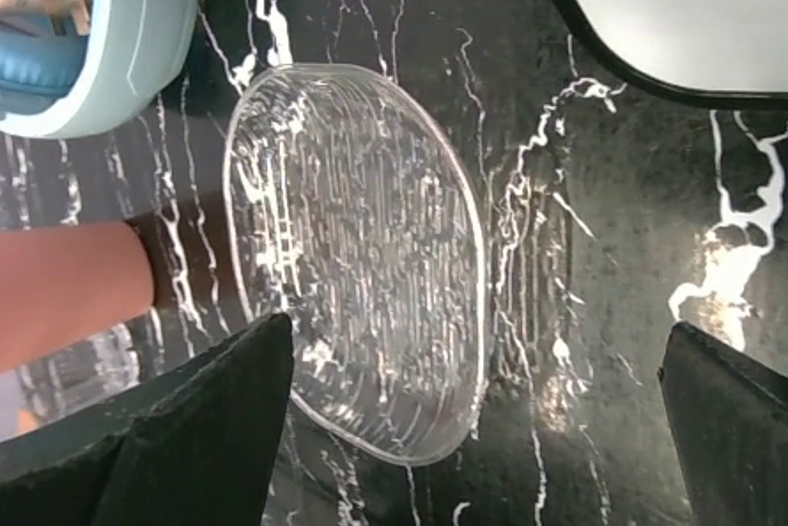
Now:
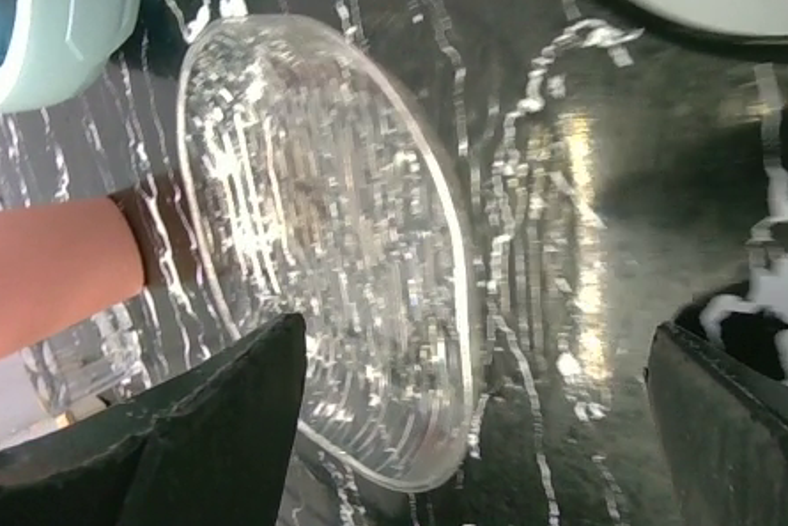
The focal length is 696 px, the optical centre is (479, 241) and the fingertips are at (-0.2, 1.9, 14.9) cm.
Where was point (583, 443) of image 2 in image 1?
[570, 415]
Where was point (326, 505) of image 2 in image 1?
[324, 506]
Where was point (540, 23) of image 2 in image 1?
[550, 79]
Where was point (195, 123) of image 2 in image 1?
[241, 150]
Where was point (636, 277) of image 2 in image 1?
[618, 273]
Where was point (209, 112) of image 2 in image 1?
[256, 141]
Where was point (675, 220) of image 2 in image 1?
[649, 228]
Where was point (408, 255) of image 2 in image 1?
[426, 264]
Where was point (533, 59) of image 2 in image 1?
[543, 105]
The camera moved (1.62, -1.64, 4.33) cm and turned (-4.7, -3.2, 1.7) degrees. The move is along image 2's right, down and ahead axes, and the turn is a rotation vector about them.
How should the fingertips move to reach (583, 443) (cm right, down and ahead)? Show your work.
Same point in image 1: (570, 415)
Lens distortion: small
Without the rotation = (570, 415) rotated by (4.7, 3.2, -1.7) degrees = (612, 353)
Parallax in y = 353 - 443 = -90 px
Pixels from centre = 353 - 241 = 112 px
Depth = (focal length · move down - pixels from centre · move ahead) / parallax = (696 · (-1.64) - 112 · 4.33) / (-90) = (-1141.44 - 484.96) / (-90) = -1626.4 / (-90) = 18.1 cm
Right of the camera = (x - centre x) · depth / focal length = (583 - 479) · 18.1 / 696 = 2.7 cm
Down from the camera = (y - centre y) · depth / focal length = (443 - 241) · 18.1 / 696 = 5.3 cm
Offset = (right, down, depth) - fingertips = (2.7, 5.3, 18.1) - (-0.2, 1.9, 14.9) = (2.9, 3.4, 3.2) cm
Between the fingers? no
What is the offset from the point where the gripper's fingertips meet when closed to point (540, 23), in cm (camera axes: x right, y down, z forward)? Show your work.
Same point in image 1: (550, 79)
Lens distortion: small
Without the rotation = (550, 79) rotated by (4.7, 3.2, -1.7) degrees = (586, 13)
Parallax in x = 586 - 540 = 46 px
Pixels from centre = 586 - 479 = 107 px
Depth = (focal length · move right - pixels from centre · move ahead) / parallax = (696 · 1.62 - 107 · 4.33) / 46 = (1127.52 - 463.31) / 46 = 664.21 / 46 = 14.4 cm
Right of the camera = (x - centre x) · depth / focal length = (540 - 479) · 14.4 / 696 = 1.3 cm
Down from the camera = (y - centre y) · depth / focal length = (23 - 241) · 14.4 / 696 = -4.5 cm
Offset = (right, down, depth) - fingertips = (1.3, -4.5, 14.4) - (-0.2, 1.9, 14.9) = (1.5, -6.4, -0.5) cm
Between the fingers? no
